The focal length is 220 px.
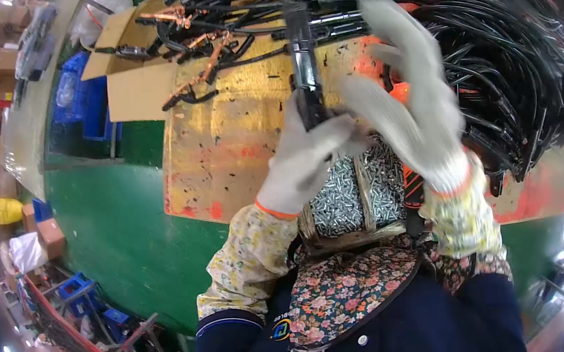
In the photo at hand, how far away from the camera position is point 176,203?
1.339 ft

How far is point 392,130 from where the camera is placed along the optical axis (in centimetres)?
14.6

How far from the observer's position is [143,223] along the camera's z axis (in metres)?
1.20

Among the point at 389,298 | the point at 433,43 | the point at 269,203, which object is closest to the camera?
the point at 433,43

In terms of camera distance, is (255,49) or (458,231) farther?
(255,49)

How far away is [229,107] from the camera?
1.234ft

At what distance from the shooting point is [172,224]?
1.22 metres

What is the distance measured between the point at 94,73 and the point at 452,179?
973mm

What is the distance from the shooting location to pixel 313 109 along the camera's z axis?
0.776ft

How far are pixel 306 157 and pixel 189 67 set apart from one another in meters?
0.32

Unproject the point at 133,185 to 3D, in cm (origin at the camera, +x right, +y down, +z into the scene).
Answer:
(-96.6, 6.9, 121.5)

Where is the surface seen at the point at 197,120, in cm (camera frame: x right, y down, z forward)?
(-15.8, -10.3, 38.6)

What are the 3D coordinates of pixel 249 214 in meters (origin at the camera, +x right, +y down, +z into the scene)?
(-0.041, 0.048, 0.275)

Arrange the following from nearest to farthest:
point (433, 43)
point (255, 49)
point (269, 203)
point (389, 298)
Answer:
point (433, 43) → point (389, 298) → point (269, 203) → point (255, 49)

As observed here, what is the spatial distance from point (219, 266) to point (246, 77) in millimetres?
316

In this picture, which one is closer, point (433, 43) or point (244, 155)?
point (433, 43)

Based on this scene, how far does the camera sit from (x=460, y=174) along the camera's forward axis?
154 mm

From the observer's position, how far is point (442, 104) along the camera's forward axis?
0.430 feet

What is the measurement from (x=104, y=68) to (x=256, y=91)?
0.62 meters

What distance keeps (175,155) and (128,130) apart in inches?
46.18

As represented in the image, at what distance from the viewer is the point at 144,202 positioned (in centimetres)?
120.7

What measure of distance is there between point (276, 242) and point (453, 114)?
24.3 cm

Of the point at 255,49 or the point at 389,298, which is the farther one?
the point at 255,49
